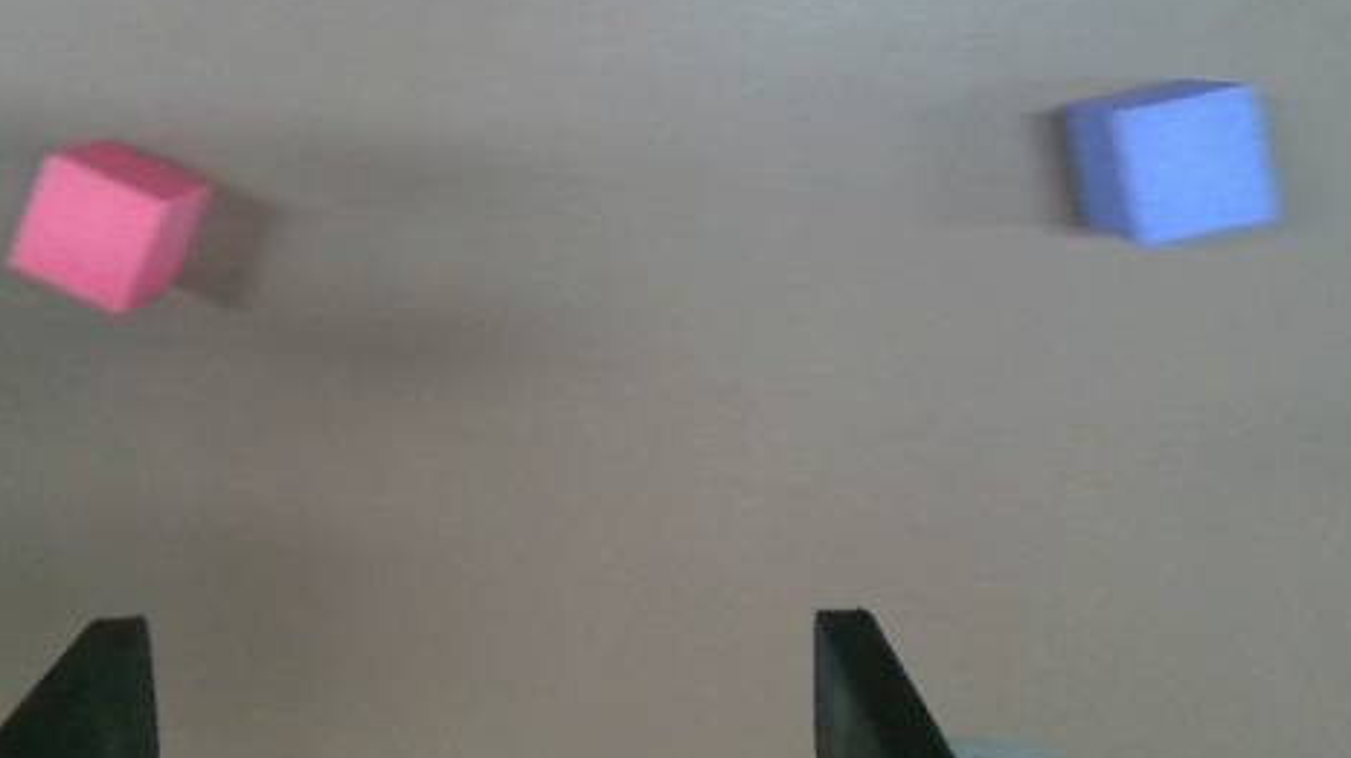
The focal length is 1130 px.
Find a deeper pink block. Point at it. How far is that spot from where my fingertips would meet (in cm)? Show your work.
Where the fingertips would meet: pixel (488, 628), depth ≈ 16.4 cm
Deeper pink block: pixel (111, 213), depth ≈ 52.2 cm
Forward = object depth - fingertip depth = 52.2 - 16.4 = 35.8 cm
Right of the fingertips ≈ -19.9 cm
Down from the fingertips ≈ -6.3 cm
Total distance = √(forward² + right² + down²) = √(35.8² + (-19.9)² + (-6.3)²) = 41.4 cm
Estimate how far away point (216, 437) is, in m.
0.60
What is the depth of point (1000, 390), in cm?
57.0
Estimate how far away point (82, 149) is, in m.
0.54
